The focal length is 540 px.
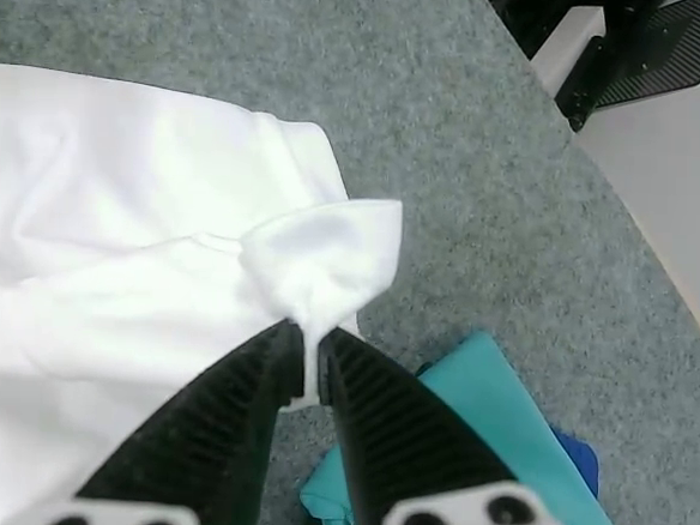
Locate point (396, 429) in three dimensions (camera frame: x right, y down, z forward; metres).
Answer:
(0.008, 0.030, 0.099)

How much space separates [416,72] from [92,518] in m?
0.265

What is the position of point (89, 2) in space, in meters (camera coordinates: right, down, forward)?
(-0.108, -0.107, 0.224)

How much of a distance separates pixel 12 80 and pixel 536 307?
287mm

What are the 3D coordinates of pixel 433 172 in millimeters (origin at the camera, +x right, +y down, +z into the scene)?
(45, -49, 298)

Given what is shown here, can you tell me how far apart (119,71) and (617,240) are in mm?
307

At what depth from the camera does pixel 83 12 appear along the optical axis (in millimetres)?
224

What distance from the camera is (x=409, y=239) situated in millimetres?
293

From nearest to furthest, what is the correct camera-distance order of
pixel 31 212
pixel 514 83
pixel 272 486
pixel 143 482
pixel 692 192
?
pixel 143 482, pixel 31 212, pixel 272 486, pixel 514 83, pixel 692 192

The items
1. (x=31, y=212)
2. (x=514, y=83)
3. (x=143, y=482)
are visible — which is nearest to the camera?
(x=143, y=482)

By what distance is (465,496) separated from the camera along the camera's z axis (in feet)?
0.263

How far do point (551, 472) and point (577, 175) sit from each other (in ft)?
0.577

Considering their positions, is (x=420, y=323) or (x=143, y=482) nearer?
(x=143, y=482)

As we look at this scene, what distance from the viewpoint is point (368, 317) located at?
0.931 feet

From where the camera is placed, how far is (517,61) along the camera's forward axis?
1.044ft

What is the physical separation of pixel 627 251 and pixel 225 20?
0.928 ft

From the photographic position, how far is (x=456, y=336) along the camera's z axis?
1.010ft

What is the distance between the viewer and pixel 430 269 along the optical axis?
299 mm

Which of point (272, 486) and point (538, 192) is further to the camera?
point (538, 192)

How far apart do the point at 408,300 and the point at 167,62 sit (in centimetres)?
16.5

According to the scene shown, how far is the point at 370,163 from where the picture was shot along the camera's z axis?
281 millimetres

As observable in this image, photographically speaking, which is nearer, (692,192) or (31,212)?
(31,212)

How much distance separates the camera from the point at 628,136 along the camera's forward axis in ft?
2.817
